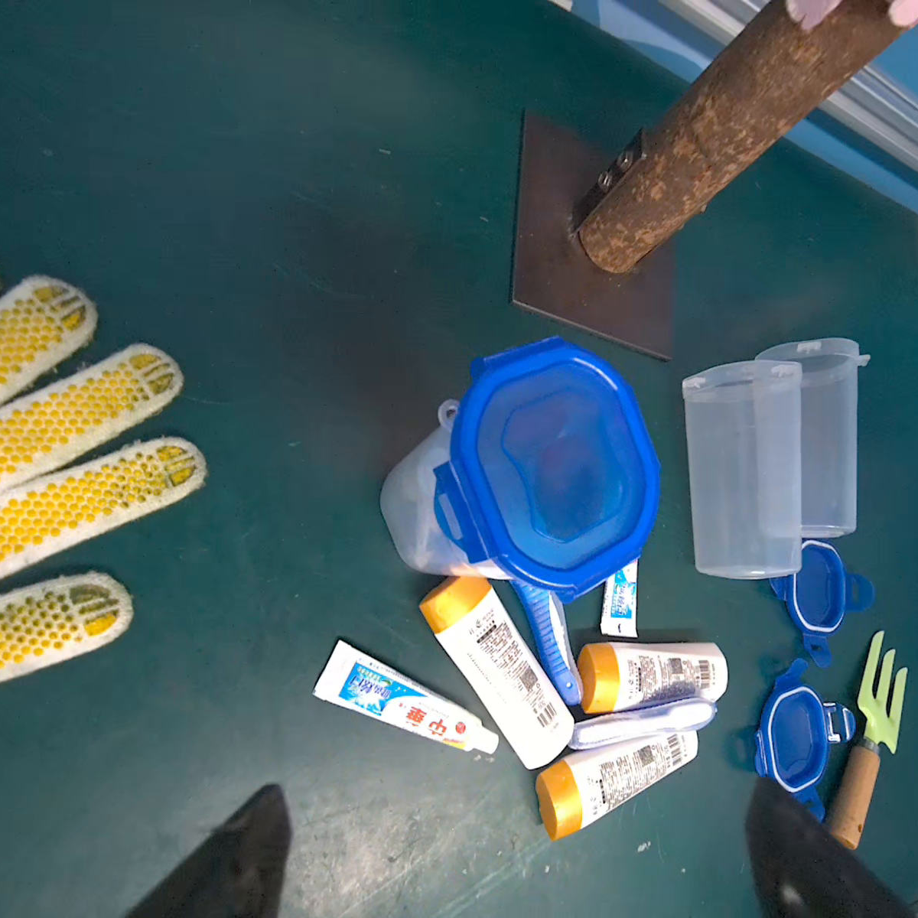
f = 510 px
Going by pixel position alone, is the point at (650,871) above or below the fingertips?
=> below
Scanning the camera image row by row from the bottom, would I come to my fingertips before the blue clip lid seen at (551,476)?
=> yes
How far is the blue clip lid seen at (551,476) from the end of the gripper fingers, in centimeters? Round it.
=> ~12 cm
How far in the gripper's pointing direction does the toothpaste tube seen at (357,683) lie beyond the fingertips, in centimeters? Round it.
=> ~14 cm
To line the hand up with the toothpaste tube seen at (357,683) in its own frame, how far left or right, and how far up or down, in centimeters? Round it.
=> 9 cm left / 12 cm down
